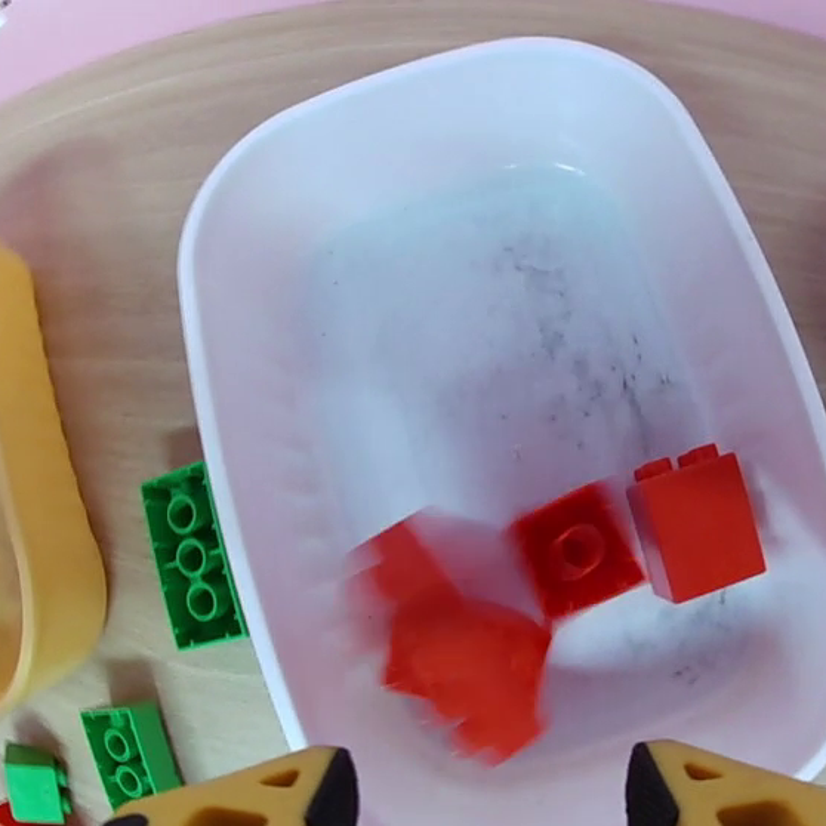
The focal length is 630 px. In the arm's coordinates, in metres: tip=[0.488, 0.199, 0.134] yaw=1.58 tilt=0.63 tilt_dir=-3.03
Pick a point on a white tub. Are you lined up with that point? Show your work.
White tub: pixel (477, 286)
Going straight down, the gripper lands at: (510, 691)
Gap right in the picture ~ -0.012 m
Gap up in the picture ~ 0.133 m
Picture right, in the arm's axes = (cos(yaw), sin(yaw)) = (cos(1.58), sin(1.58)) = (-0.009, 1.000)
Picture up, in the arm's axes = (-sin(yaw), cos(yaw)) = (-1.000, -0.009)
Move = gap right * picture right + gap up * picture up = -0.012 * (-0.009, 1.000) + 0.133 * (-1.000, -0.009) = (-0.133, -0.013) m
Goal = tip + move = (0.488, 0.199) + (-0.133, -0.013) = (0.355, 0.186) m
Distance to move = sqrt((-0.133)**2 + (-0.013)**2) = 0.134 m
Lined up (within 0.02 m)? 0.134 >= 0.02, so no
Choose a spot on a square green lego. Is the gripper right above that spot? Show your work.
Square green lego: pixel (33, 773)
Going straight down, the gripper lands at: (510, 691)
Gap right in the picture ~ -0.223 m
Gap up in the picture ~ -0.076 m
Picture right, in the arm's axes = (cos(yaw), sin(yaw)) = (cos(1.58), sin(1.58)) = (-0.009, 1.000)
Picture up, in the arm's axes = (-sin(yaw), cos(yaw)) = (-1.000, -0.009)
Move = gap right * picture right + gap up * picture up = -0.223 * (-0.009, 1.000) + (-0.076) * (-1.000, -0.009) = (0.078, -0.222) m
Goal = tip + move = (0.488, 0.199) + (0.078, -0.222) = (0.566, -0.023) m
Distance to move = sqrt(0.078**2 + (-0.222)**2) = 0.235 m
Lined up (within 0.02 m)? 0.235 >= 0.02, so no
